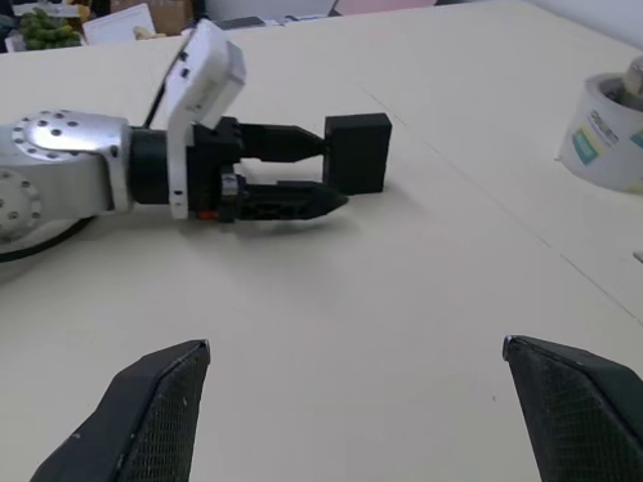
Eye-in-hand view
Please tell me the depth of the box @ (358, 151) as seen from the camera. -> 357 mm.
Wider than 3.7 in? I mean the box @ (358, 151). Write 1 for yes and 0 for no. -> 0
